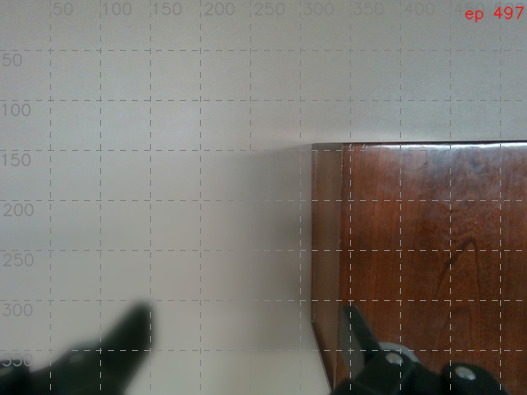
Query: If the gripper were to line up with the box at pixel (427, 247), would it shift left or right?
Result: Right
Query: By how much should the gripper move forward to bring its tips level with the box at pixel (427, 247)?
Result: Approximately 21.6 centimetres
